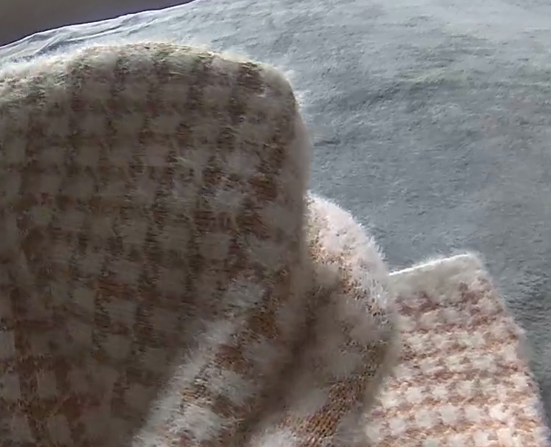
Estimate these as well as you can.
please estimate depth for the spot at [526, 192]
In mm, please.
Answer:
378 millimeters.
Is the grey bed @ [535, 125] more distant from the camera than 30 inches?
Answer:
no
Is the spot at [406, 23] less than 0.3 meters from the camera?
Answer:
no
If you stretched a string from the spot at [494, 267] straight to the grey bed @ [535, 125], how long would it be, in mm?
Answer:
Best guess: 198 millimeters.
